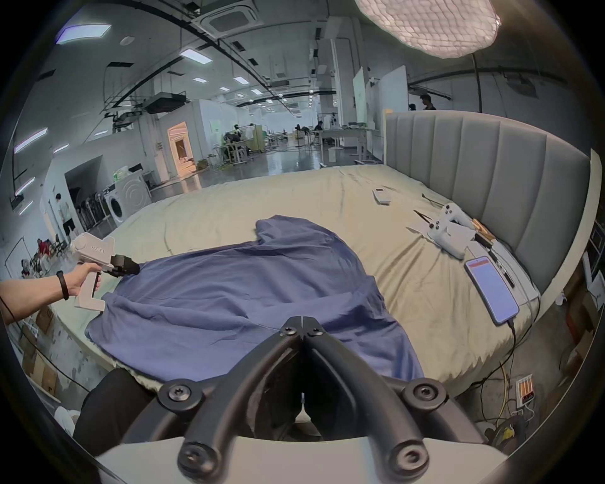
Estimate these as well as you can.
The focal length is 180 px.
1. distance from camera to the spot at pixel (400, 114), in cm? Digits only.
70.5
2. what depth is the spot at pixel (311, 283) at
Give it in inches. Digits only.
11.9
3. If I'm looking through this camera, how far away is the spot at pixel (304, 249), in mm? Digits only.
392
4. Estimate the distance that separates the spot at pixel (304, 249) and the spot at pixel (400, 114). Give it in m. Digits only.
0.928
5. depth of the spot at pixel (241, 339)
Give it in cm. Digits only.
23.0
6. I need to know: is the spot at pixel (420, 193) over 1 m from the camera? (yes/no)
no
